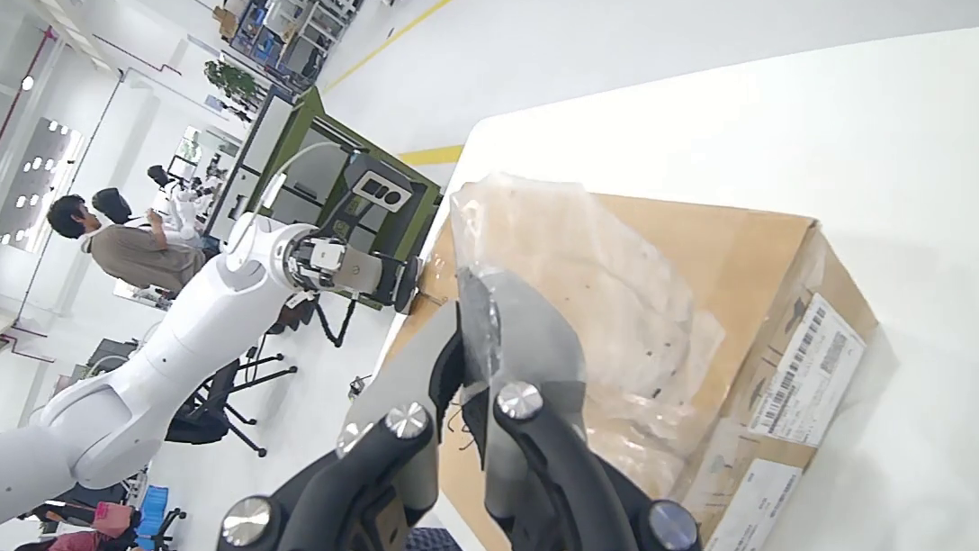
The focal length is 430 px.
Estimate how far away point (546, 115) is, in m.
0.638
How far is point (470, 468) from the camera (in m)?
0.308
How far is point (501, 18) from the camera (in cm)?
242.1
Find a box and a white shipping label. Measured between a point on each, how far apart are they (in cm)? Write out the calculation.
Box: pixel (795, 320), depth ~ 19.9 cm
White shipping label: pixel (799, 402), depth ~ 23.1 cm
Offset in the image plane ~ 5.6 cm
Depth offset = 23.1 - 19.9 = 3.2 cm
Distance = sqrt(offset in the image plane**2 + depth offset**2) = sqrt(5.6**2 + 3.2**2) = 6.4 cm
